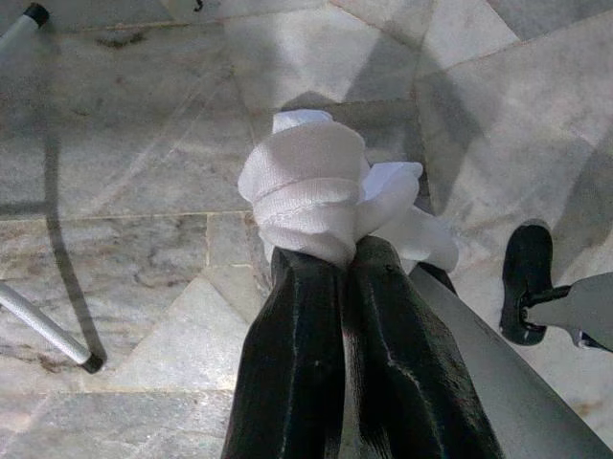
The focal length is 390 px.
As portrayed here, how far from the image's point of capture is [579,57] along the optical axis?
0.601 m

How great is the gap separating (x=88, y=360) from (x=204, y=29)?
57.3cm

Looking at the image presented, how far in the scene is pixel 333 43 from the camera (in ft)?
1.971

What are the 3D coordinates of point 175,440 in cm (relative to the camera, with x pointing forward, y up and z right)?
(67.0, -36.5, -23.4)

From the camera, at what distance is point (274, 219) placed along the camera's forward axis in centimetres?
8.4

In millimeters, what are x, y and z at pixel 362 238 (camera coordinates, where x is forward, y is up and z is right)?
(85, -2, 11)

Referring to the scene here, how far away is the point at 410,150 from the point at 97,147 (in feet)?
1.653

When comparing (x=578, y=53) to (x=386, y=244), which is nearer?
(x=386, y=244)

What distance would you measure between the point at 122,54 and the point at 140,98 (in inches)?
2.90

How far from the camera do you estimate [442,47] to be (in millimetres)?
600

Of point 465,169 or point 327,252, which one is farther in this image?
point 465,169

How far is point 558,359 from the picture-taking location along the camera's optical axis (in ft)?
2.196

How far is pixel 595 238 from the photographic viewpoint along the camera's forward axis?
0.634m

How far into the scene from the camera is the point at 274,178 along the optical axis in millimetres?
91

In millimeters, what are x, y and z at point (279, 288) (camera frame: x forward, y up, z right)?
(71, -11, -6)

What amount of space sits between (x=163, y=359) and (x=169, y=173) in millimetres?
312

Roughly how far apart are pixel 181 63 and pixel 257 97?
5.14 inches

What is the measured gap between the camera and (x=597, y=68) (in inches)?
23.76

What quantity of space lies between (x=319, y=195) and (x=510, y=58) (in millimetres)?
659

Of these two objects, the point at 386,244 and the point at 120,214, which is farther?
the point at 120,214

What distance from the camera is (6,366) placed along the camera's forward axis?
673 millimetres
